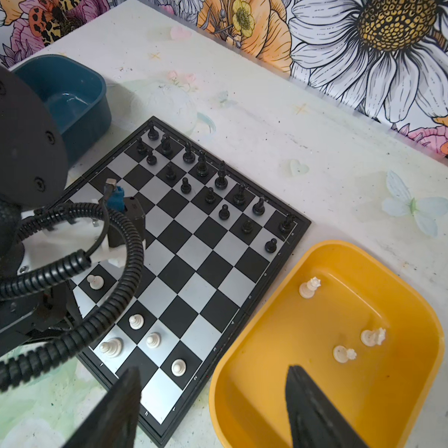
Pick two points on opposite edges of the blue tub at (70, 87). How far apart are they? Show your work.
Actual size ≈ 16.7 cm
Edges: (46, 55), (97, 140)
Size in pixels = √((97 − 46)² + (140 − 55)²) = 99 px
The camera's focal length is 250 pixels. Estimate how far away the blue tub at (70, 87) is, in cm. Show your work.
Distance from the camera = focal length × actual size / size in pixels = 250 × 16.7 / 99 = 42.2 cm
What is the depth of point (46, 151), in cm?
12.6
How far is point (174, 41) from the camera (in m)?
0.568
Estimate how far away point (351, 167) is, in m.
0.433
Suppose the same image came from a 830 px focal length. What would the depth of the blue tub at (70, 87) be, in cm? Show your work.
Distance from the camera = focal length × actual size / size in pixels = 830 × 16.7 / 99 = 140.0 cm
